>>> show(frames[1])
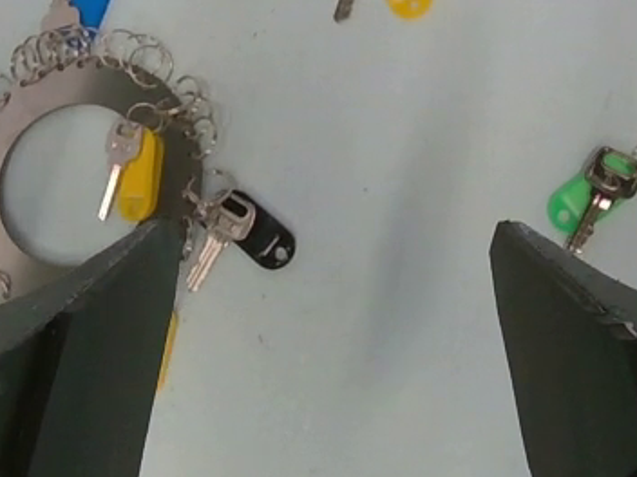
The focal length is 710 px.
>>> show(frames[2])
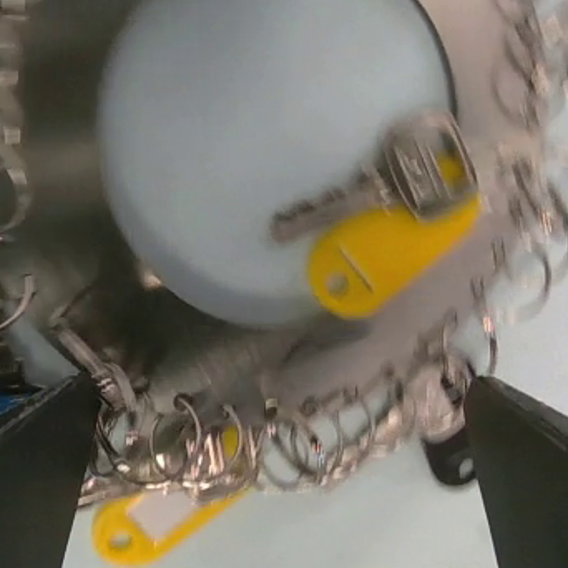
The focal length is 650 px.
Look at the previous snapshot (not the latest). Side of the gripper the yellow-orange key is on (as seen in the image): left
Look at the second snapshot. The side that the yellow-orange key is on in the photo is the right.
